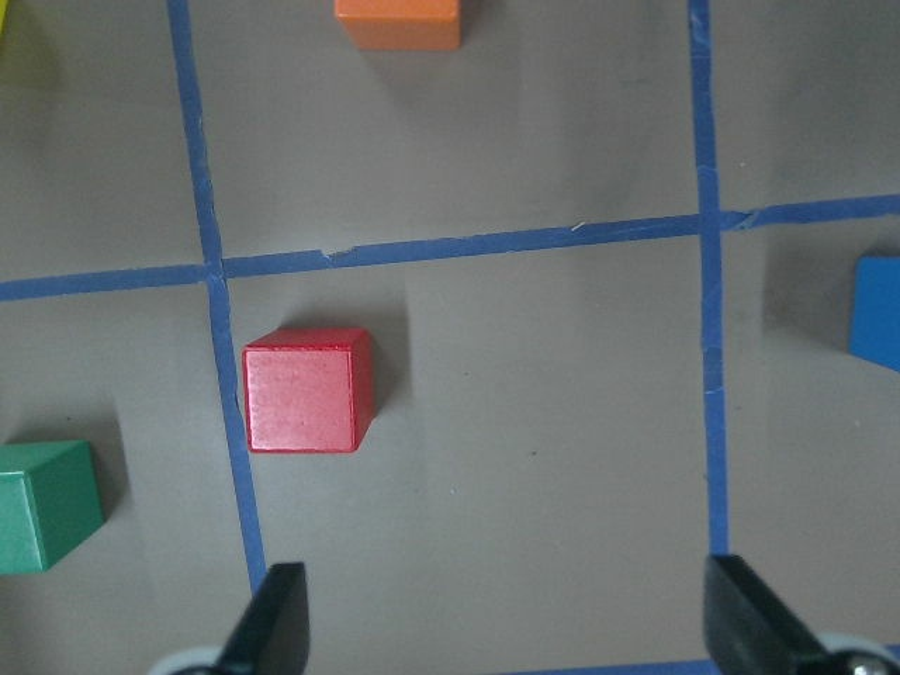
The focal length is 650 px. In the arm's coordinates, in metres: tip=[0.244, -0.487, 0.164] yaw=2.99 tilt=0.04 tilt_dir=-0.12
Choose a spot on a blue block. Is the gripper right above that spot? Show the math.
Blue block: pixel (876, 305)
Spot straight below the gripper: (491, 418)
Offset right in the image ~ 0.181 m
Offset up in the image ~ 0.056 m
Image right, in the arm's axes = (cos(yaw), sin(yaw)) = (cos(2.99), sin(2.99)) = (-0.989, 0.151)
Image up, in the arm's axes = (-sin(yaw), cos(yaw)) = (-0.151, -0.989)
Move = offset right * image right + offset up * image up = 0.181 * (-0.989, 0.151) + 0.056 * (-0.151, -0.989) = (-0.187, -0.028) m
Target = tip + move = (0.244, -0.487) + (-0.187, -0.028) = (0.057, -0.515) m
Length of the move = sqrt((-0.187)**2 + (-0.028)**2) = 0.189 m
Lined up (within 0.02 m)? 0.189 >= 0.02, so no
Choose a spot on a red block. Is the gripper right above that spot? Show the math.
Red block: pixel (307, 378)
Spot straight below the gripper: (491, 418)
Offset right in the image ~ -0.080 m
Offset up in the image ~ 0.030 m
Image right, in the arm's axes = (cos(yaw), sin(yaw)) = (cos(2.99), sin(2.99)) = (-0.989, 0.151)
Image up, in the arm's axes = (-sin(yaw), cos(yaw)) = (-0.151, -0.989)
Move = offset right * image right + offset up * image up = -0.080 * (-0.989, 0.151) + 0.030 * (-0.151, -0.989) = (0.075, -0.042) m
Target = tip + move = (0.244, -0.487) + (0.075, -0.042) = (0.319, -0.529) m
Length of the move = sqrt(0.075**2 + (-0.042)**2) = 0.086 m
Lined up (within 0.02 m)? 0.086 >= 0.02, so no
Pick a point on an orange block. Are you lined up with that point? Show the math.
Orange block: pixel (380, 24)
Spot straight below the gripper: (491, 418)
Offset right in the image ~ -0.044 m
Offset up in the image ~ 0.177 m
Image right, in the arm's axes = (cos(yaw), sin(yaw)) = (cos(2.99), sin(2.99)) = (-0.989, 0.151)
Image up, in the arm's axes = (-sin(yaw), cos(yaw)) = (-0.151, -0.989)
Move = offset right * image right + offset up * image up = -0.044 * (-0.989, 0.151) + 0.177 * (-0.151, -0.989) = (0.017, -0.182) m
Target = tip + move = (0.244, -0.487) + (0.017, -0.182) = (0.261, -0.669) m
Length of the move = sqrt(0.017**2 + (-0.182)**2) = 0.183 m
Lined up (within 0.02 m)? 0.183 >= 0.02, so no
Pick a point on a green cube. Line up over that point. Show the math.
Green cube: pixel (51, 512)
Spot straight below the gripper: (491, 418)
Offset right in the image ~ -0.210 m
Offset up in the image ~ -0.035 m
Image right, in the arm's axes = (cos(yaw), sin(yaw)) = (cos(2.99), sin(2.99)) = (-0.989, 0.151)
Image up, in the arm's axes = (-sin(yaw), cos(yaw)) = (-0.151, -0.989)
Move = offset right * image right + offset up * image up = -0.210 * (-0.989, 0.151) + (-0.035) * (-0.151, -0.989) = (0.213, 0.003) m
Target = tip + move = (0.244, -0.487) + (0.213, 0.003) = (0.457, -0.484) m
Length of the move = sqrt(0.213**2 + 0.003**2) = 0.213 m
Lined up before moving (within 0.02 m)? 0.213 >= 0.02, so no
